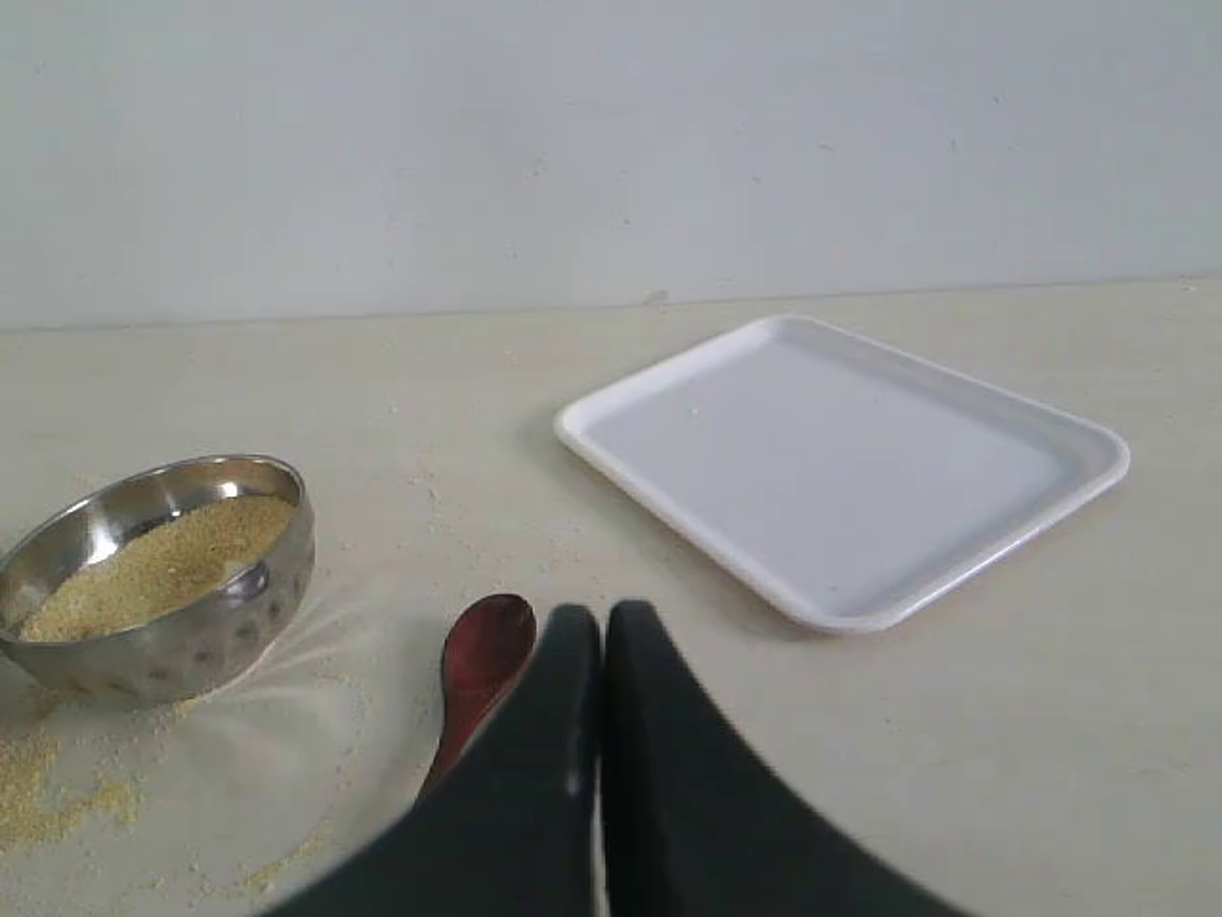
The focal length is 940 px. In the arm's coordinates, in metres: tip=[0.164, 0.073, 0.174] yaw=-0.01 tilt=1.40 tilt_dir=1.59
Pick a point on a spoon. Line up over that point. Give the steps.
Spoon: pixel (489, 640)
Spot straight below the gripper: below the picture
Gap right in the picture ≈ -0.084 m
Gap up in the picture ≈ 0.213 m
Picture right, in the arm's axes = (cos(yaw), sin(yaw)) = (cos(-0.01), sin(-0.01)) = (1.000, -0.010)
Picture up, in the arm's axes = (-sin(yaw), cos(yaw)) = (0.010, 1.000)
Move = gap right × picture right + gap up × picture up = -0.084 × (1.000, -0.010) + 0.213 × (0.010, 1.000) = (-0.082, 0.214) m
Goal = tip + move = (0.164, 0.073) + (-0.082, 0.214) = (0.082, 0.287) m
Distance to move = √((-0.082)² + 0.214²) = 0.229 m
Lined up before the move (within 0.02 m)? 0.229 ≥ 0.02, so no
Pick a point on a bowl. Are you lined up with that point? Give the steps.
Bowl: pixel (197, 648)
Spot straight below the gripper: below the picture
Gap right in the picture ≈ -0.195 m
Gap up in the picture ≈ 0.198 m
Picture right, in the arm's axes = (cos(yaw), sin(yaw)) = (cos(-0.01), sin(-0.01)) = (1.000, -0.010)
Picture up, in the arm's axes = (-sin(yaw), cos(yaw)) = (0.010, 1.000)
Move = gap right × picture right + gap up × picture up = -0.195 × (1.000, -0.010) + 0.198 × (0.010, 1.000) = (-0.193, 0.200) m
Goal = tip + move = (0.164, 0.073) + (-0.193, 0.200) = (-0.029, 0.273) m
Distance to move = √((-0.193)² + 0.200²) = 0.278 m
Lined up (within 0.02 m)? 0.278 ≥ 0.02, so no
